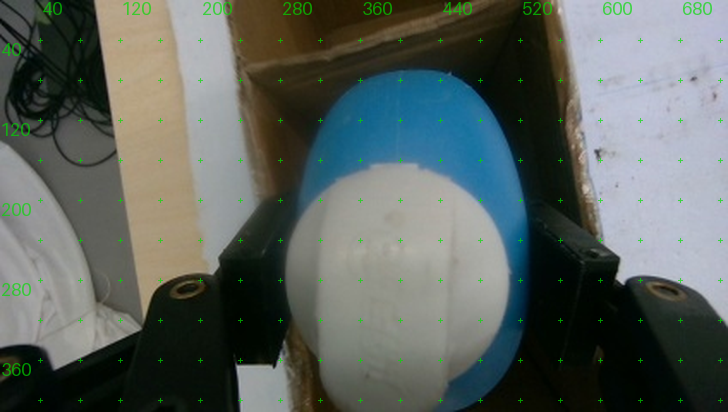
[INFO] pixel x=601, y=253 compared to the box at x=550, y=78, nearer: pixel x=601, y=253
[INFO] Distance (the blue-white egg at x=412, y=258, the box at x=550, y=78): 3.4 in
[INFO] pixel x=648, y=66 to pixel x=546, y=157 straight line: 7.9 in
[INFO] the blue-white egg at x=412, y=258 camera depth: 2.2 in
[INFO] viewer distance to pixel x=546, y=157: 4.7 in
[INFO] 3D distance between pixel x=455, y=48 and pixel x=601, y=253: 3.3 in
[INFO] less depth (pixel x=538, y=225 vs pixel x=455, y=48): pixel x=538, y=225
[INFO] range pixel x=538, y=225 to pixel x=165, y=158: 13.1 in
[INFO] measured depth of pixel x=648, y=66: 9.8 in
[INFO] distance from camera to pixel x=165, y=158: 13.1 in
